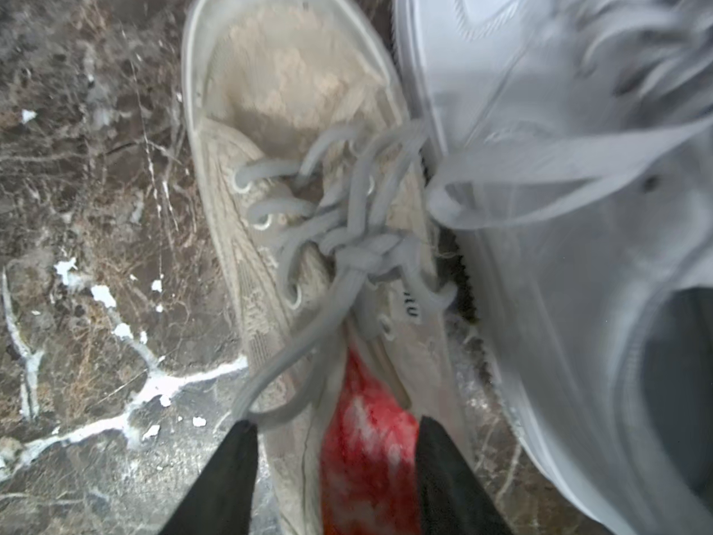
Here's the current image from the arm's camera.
L/R offset to the shoe seen at x=588, y=37 = 71 mm to the right.
the shoe seen at x=588, y=37 camera range = 106 mm.
